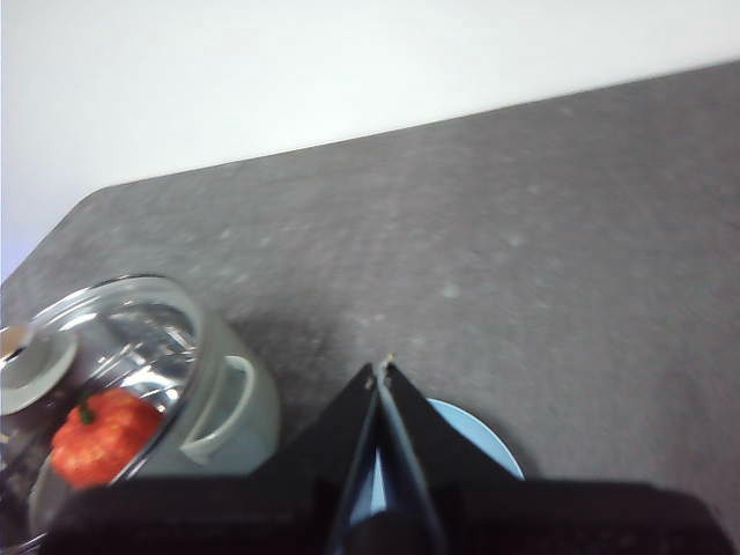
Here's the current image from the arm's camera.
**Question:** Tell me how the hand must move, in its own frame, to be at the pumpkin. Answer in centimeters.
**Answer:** 19.9 cm to the left, 17.3 cm down and 19.8 cm forward

